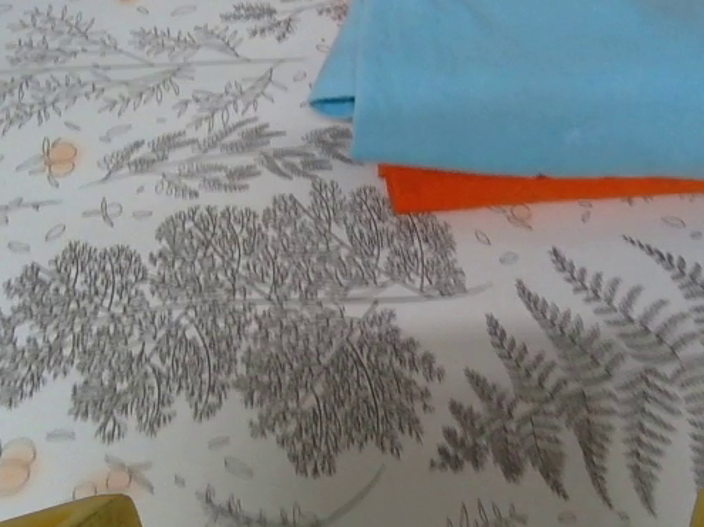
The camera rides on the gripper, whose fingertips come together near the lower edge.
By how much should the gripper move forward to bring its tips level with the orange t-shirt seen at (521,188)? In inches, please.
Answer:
approx. 5.1in
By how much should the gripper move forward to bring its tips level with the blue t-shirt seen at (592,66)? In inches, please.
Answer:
approx. 4.9in
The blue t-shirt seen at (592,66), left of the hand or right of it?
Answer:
right
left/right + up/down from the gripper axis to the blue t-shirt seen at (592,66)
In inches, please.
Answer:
2.3in to the right, 2.6in up
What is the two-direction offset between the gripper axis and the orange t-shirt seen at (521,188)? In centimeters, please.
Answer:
3.9cm to the right, 2.6cm up
